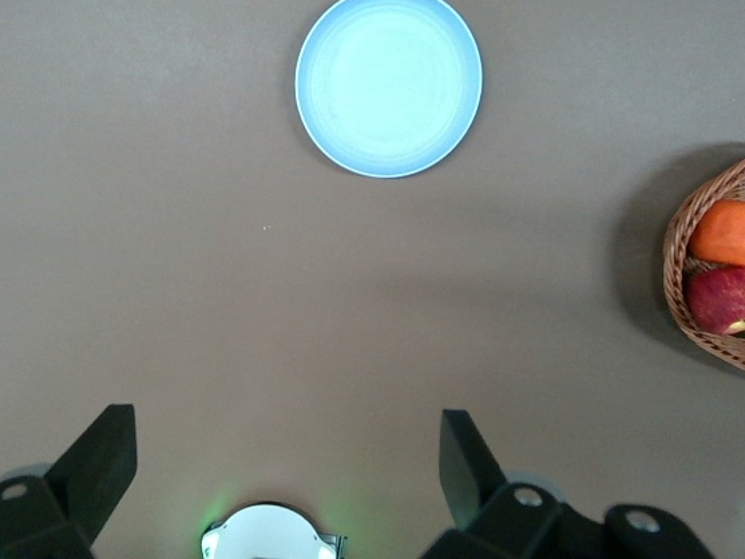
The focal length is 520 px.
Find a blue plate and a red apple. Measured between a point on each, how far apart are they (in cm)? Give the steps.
Blue plate: at (389, 74), depth ≈ 56.7 cm
Red apple: at (716, 290), depth ≈ 52.5 cm
Difference across the image ≈ 40.3 cm
Depth difference = 56.7 - 52.5 = 4.2 cm
Straight-line distance = √(difference across the image² + depth difference²) = √(40.3² + 4.2²) = 40.5 cm
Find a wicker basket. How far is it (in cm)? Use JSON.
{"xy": [674, 270], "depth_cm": 54.7}
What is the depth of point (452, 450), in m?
0.14
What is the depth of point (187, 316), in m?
0.66
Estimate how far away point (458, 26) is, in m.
0.54
